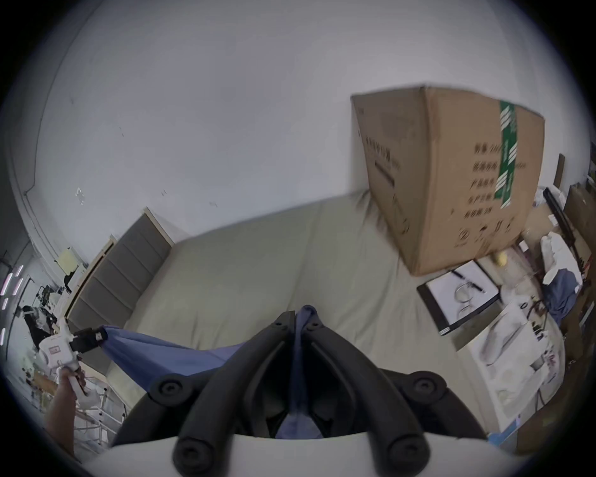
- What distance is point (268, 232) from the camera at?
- 88.8 cm
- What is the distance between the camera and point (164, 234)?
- 117.8 cm
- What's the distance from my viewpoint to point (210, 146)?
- 80.9 cm
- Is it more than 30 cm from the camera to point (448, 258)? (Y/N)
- Y
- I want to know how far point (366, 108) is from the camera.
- 51.9 cm
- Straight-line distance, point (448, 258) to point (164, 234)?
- 169.6 cm
